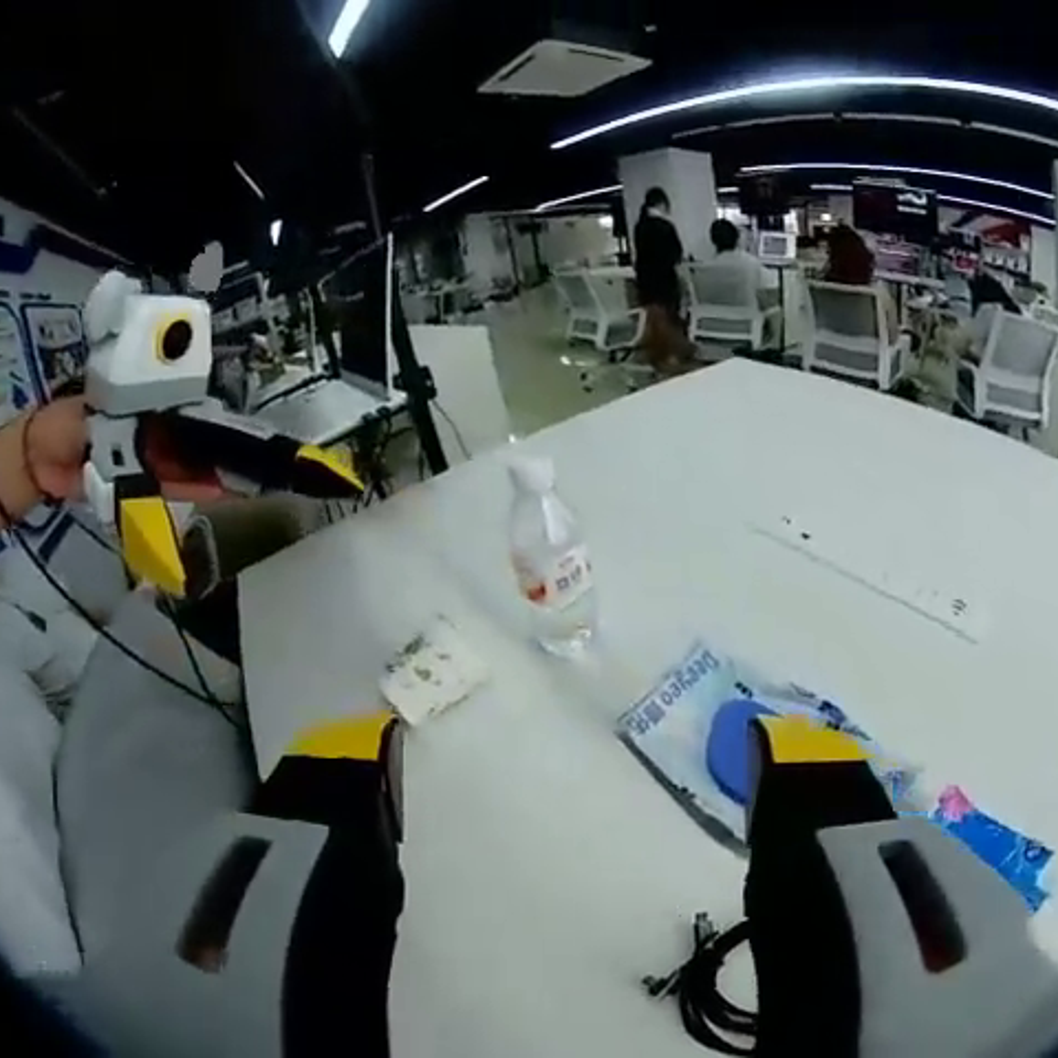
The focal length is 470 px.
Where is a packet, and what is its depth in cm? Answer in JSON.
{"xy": [430, 668], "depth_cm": 33.1}
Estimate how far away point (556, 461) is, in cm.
72.4
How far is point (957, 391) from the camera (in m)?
1.72
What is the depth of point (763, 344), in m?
2.81
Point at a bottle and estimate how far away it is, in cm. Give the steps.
Pixel: (549, 574)
Edges: (510, 557), (583, 541)
Span in pixels = √((583 - 510)² + (557 - 541)²) = 75 px
Real span ≈ 5.6 cm
Distance = focal length · real span / span in pixels = 470 · 5.6 / 75 = 35.1 cm
